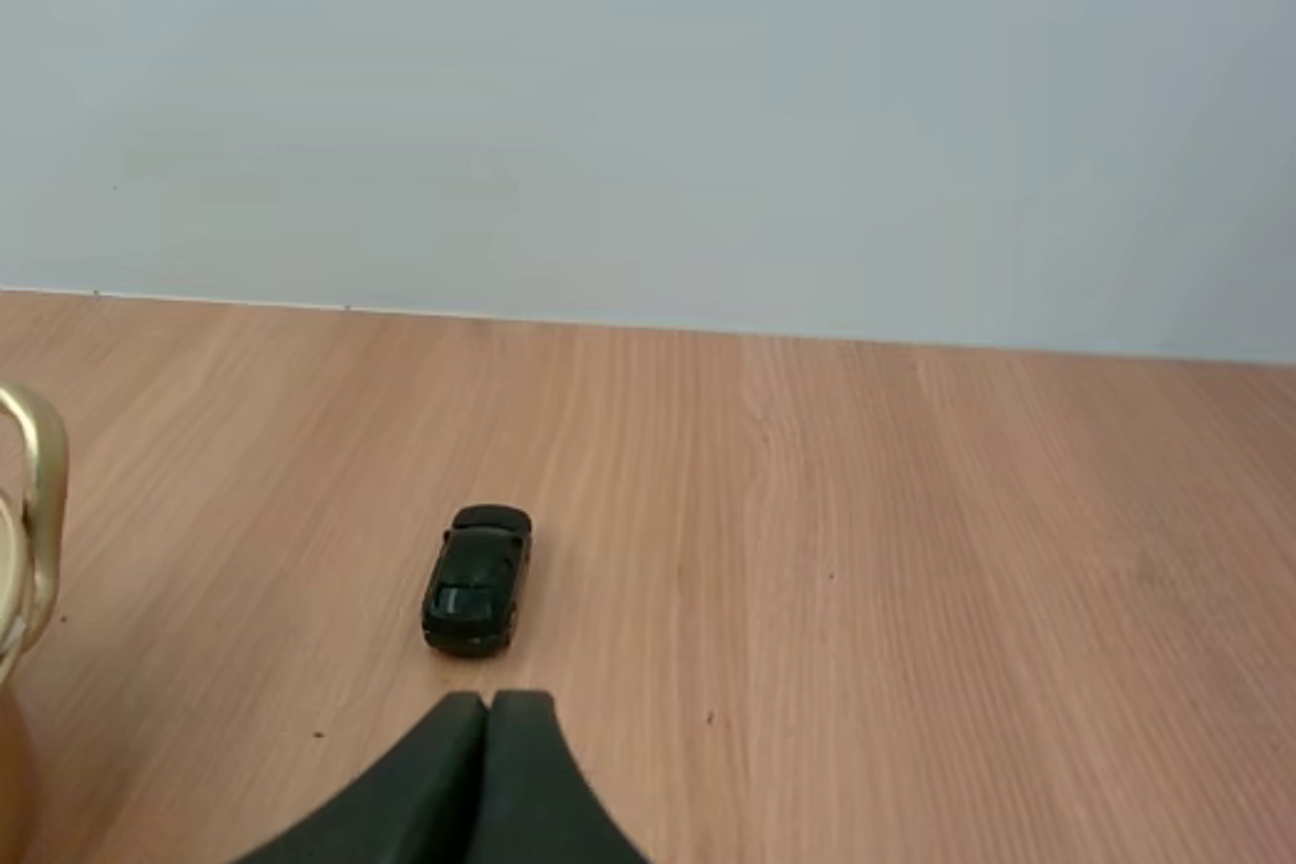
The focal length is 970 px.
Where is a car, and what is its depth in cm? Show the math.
Location: (477, 579)
Edges: (432, 570), (519, 589)
Size in the image = √((519 − 432)² + (589 − 570)²) = 89 px
True size ≈ 2.8 cm
Distance from the camera = focal length × true size ÷ size in the image = 970 × 2.8 ÷ 89 = 30.5 cm
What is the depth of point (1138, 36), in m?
0.40
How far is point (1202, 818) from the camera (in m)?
0.26
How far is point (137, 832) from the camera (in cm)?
24.8
